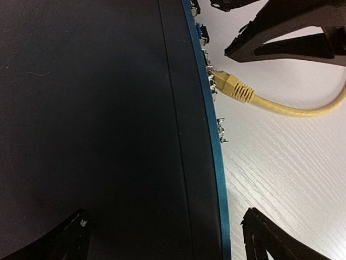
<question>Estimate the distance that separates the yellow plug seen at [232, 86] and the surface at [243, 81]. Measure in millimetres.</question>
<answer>~19 mm</answer>
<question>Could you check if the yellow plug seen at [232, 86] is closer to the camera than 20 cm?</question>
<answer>yes</answer>
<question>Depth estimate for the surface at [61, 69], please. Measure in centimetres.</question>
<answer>It's 11.2 cm away.</answer>
